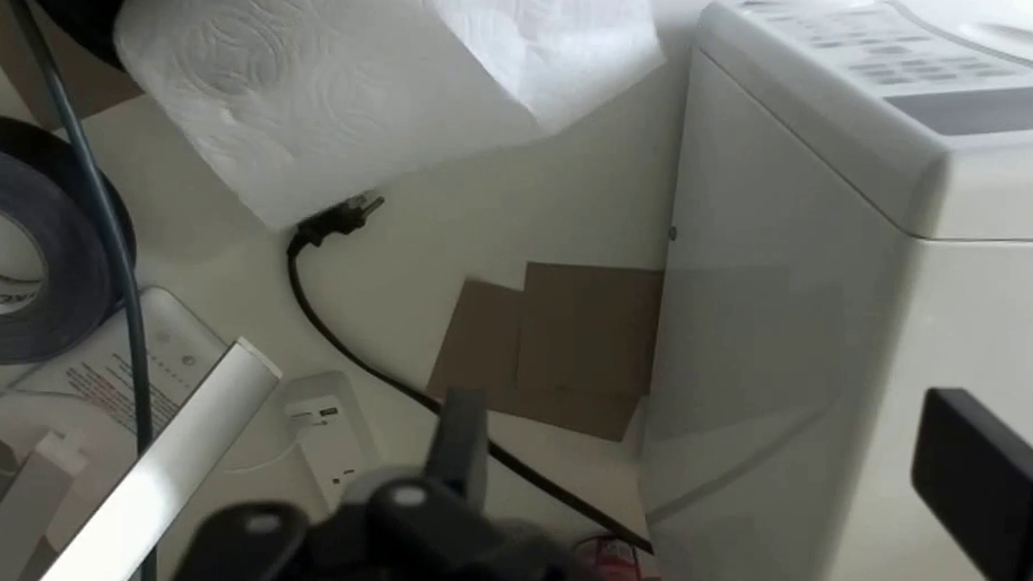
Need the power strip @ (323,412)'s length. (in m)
approximately 0.088 meters

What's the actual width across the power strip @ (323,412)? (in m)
approximately 0.052 meters

